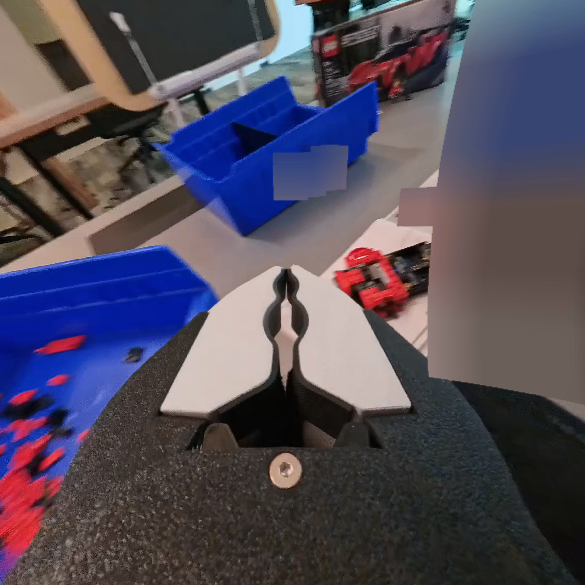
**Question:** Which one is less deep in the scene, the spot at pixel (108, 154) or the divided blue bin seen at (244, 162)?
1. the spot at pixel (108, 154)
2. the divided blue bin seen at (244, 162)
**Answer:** 2.

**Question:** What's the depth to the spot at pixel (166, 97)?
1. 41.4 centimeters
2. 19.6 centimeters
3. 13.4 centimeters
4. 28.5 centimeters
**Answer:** 1.

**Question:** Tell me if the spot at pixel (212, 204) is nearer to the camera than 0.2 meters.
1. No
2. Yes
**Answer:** 1.

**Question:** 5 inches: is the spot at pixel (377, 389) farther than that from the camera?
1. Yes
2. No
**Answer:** 2.

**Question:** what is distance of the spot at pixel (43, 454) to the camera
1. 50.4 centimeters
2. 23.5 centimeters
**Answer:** 2.

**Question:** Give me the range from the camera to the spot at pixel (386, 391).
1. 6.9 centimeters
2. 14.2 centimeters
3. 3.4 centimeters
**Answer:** 1.

